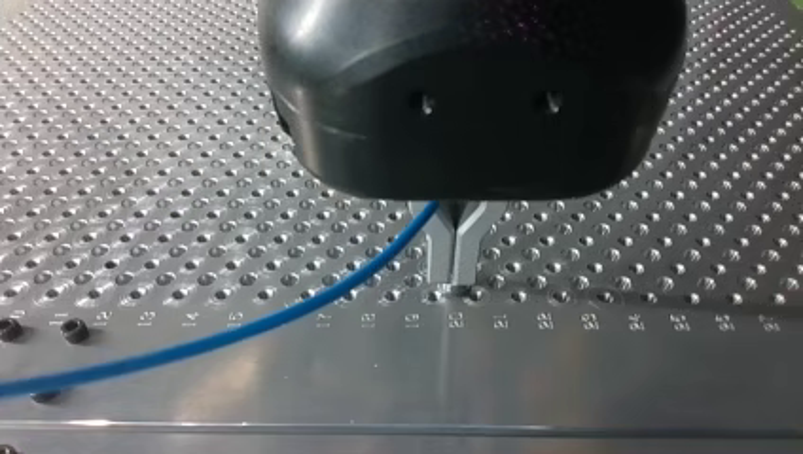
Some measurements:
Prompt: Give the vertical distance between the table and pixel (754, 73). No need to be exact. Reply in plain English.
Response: Relative to the table, the height of pixel (754, 73) is 0 millimeters.

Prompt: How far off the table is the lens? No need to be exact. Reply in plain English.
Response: The camera is 199 millimeters above the table.

